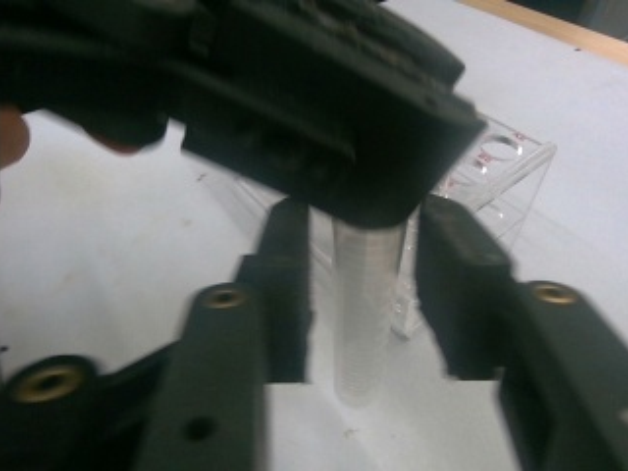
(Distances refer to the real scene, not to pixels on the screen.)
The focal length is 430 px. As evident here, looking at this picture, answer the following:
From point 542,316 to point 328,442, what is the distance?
12.7 cm

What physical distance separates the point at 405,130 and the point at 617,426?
0.042 m

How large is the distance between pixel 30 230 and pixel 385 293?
9.50 inches

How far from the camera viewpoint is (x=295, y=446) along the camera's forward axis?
16.7 centimetres

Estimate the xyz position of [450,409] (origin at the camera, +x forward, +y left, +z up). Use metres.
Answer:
(0.174, -0.057, -0.072)

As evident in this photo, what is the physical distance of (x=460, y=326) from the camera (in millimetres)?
77

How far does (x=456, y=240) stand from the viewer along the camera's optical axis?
0.266 feet

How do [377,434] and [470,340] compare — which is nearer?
[470,340]

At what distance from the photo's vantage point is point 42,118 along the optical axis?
13.22 inches

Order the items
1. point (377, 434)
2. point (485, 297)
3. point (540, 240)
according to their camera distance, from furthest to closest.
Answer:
point (540, 240), point (377, 434), point (485, 297)

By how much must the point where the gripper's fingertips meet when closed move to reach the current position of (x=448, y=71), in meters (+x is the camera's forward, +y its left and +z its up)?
(-0.035, -0.011, 0.037)

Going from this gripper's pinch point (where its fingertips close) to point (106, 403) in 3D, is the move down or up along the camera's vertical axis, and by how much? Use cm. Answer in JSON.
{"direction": "down", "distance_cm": 1.6}

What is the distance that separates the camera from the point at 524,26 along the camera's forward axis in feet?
1.518

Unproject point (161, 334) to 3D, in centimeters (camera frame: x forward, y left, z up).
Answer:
(20.4, 7.1, -4.7)

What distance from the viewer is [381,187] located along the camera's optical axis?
6.1 cm

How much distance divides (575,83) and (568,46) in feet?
0.235

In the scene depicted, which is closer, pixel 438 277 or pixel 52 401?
pixel 52 401

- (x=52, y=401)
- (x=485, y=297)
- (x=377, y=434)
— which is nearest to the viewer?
(x=52, y=401)

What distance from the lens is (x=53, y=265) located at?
236 millimetres

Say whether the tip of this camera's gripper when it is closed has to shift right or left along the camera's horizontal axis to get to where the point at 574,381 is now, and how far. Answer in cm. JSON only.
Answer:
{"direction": "right", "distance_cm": 1.9}

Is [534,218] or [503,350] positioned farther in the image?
[534,218]

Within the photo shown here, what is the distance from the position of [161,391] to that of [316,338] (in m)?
0.150

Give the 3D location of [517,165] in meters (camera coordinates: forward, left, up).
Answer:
(0.168, -0.082, 0.028)

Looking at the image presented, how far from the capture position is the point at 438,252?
0.084m

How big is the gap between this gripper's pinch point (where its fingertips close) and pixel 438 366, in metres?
0.100

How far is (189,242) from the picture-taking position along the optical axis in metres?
0.243

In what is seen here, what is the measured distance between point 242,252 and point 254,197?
0.147 ft
